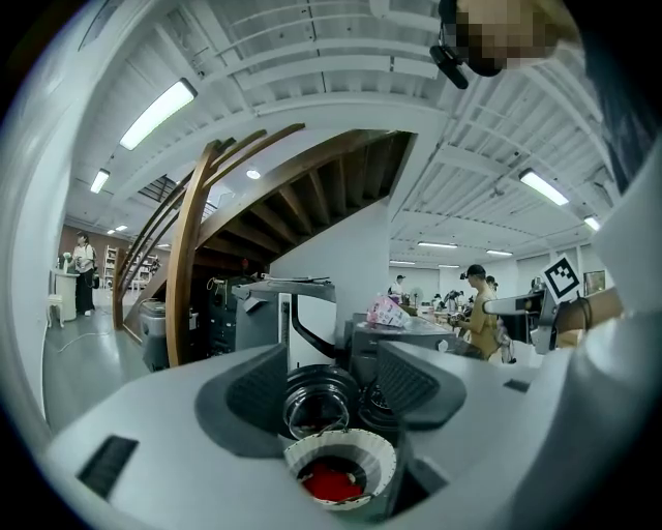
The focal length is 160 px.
Of pixel (353, 237) and the door seen at (319, 402), the camera is farther from pixel (353, 237).
Of pixel (433, 200) and pixel (278, 332), the camera is farther from pixel (433, 200).
Of pixel (366, 238) and pixel (281, 302), the camera is farther from pixel (366, 238).
Of pixel (303, 205) and pixel (445, 233), the camera is farther from pixel (445, 233).
